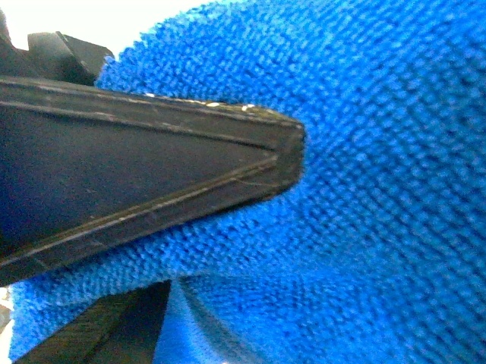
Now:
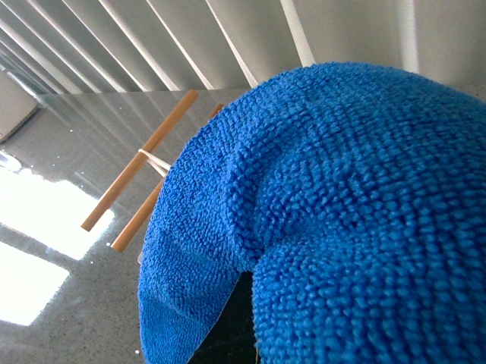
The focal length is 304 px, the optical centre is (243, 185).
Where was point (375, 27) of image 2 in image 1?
out of view
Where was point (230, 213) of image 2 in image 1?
moved
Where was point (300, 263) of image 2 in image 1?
moved
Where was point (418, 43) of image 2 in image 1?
out of view
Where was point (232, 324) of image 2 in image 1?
on the gripper
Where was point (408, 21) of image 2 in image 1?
out of view
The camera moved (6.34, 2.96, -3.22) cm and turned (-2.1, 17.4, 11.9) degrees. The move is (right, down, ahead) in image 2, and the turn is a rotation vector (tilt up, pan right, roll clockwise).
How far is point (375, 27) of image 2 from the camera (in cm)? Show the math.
Match in image 1: out of view, so can't triangulate
Depth by eye ≈ 43.1 cm
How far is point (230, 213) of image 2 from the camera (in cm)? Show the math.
Match in image 1: it moved, so can't triangulate
Depth by eye ≈ 7.4 cm
